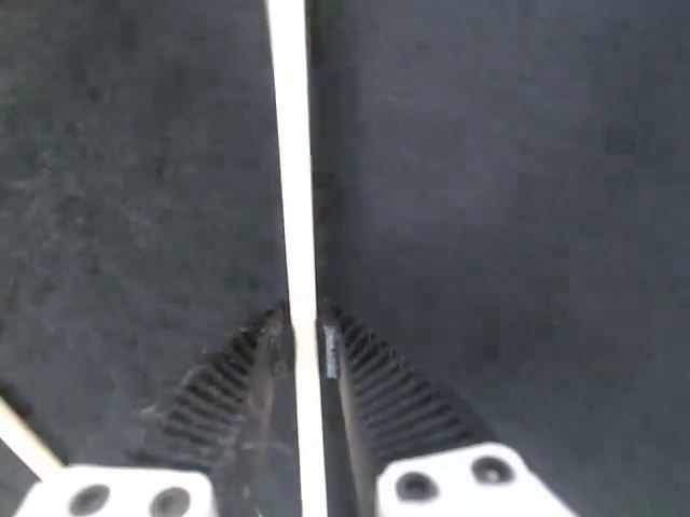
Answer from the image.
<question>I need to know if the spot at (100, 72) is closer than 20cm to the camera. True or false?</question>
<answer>True.</answer>
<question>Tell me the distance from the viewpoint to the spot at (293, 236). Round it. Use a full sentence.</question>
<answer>In this image, the depth of the spot at (293, 236) is roughly 12cm.</answer>
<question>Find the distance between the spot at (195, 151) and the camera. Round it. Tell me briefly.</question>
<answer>The camera is separated from the spot at (195, 151) by 12cm.</answer>
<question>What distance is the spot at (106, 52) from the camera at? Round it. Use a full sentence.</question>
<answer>From the viewpoint of this photo, the spot at (106, 52) is 11cm away.</answer>
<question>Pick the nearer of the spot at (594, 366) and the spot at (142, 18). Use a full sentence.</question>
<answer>Between the spot at (142, 18) and the spot at (594, 366), the nearer to the camera turns out to be the spot at (142, 18).</answer>
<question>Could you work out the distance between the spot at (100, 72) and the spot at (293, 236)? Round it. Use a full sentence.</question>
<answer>A string stretched from the spot at (100, 72) to the spot at (293, 236) would measure 6cm.</answer>
